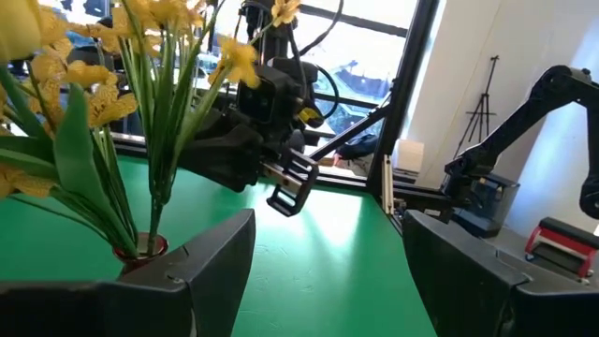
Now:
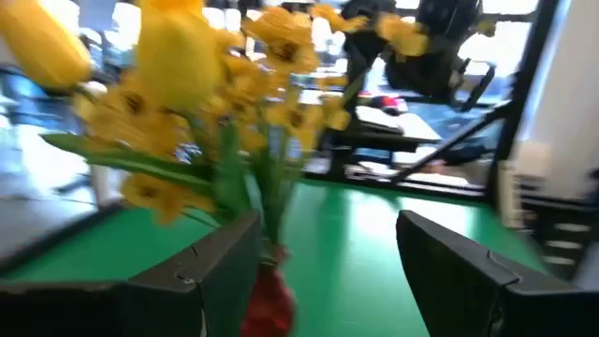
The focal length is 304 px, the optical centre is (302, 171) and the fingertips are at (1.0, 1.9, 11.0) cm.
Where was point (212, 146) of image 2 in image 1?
[50, 116]
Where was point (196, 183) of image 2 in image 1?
[30, 163]
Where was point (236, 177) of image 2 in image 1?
[87, 157]
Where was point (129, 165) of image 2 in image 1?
out of view
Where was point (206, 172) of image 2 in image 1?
[47, 150]
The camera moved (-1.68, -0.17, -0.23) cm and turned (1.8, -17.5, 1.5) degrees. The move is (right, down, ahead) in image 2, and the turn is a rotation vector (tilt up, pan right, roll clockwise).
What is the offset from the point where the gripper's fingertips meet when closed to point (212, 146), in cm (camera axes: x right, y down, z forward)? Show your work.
In image 1: (50, 116)
Lens distortion: small
With the camera's turn undone = (50, 116) rotated by (-1.8, 17.5, -1.5) degrees = (178, 139)
Shift in x = 178 - 212 = -34 px
Pixels from centre = 178 - 302 = -124 px
Depth = (focal length * move right - pixels from centre * move ahead) / shift = (304 * (-1.68) - (-124) * (-0.23)) / (-34) = (-510.72 - 28.52) / (-34) = -539.24 / (-34) = 15.9 cm
Right of the camera = (x - centre x) * depth / focal length = (212 - 302) * 15.9 / 304 = -4.7 cm
Down from the camera = (y - centre y) * depth / focal length = (146 - 171) * 15.9 / 304 = -1.3 cm
From the fingertips = (right, down, depth) - fingertips = (-4.7, -1.3, 15.9) - (1.0, 1.9, 11.0) = (-5.7, -3.2, 4.9) cm
Between the fingers? no
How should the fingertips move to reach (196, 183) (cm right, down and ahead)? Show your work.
In image 1: (30, 163)
Lens distortion: small
With the camera's turn undone = (30, 163) rotated by (-1.8, 17.5, -1.5) degrees = (165, 178)
Shift in x = 165 - 196 = -31 px
Pixels from centre = 165 - 302 = -137 px
Depth = (focal length * move right - pixels from centre * move ahead) / shift = (304 * (-1.68) - (-137) * (-0.23)) / (-31) = (-510.72 - 31.51) / (-31) = -542.23 / (-31) = 17.5 cm
Right of the camera = (x - centre x) * depth / focal length = (196 - 302) * 17.5 / 304 = -6.1 cm
Down from the camera = (y - centre y) * depth / focal length = (183 - 171) * 17.5 / 304 = 0.7 cm
From the fingertips = (right, down, depth) - fingertips = (-6.1, 0.7, 17.5) - (1.0, 1.9, 11.0) = (-7.1, -1.2, 6.5) cm
Between the fingers? no
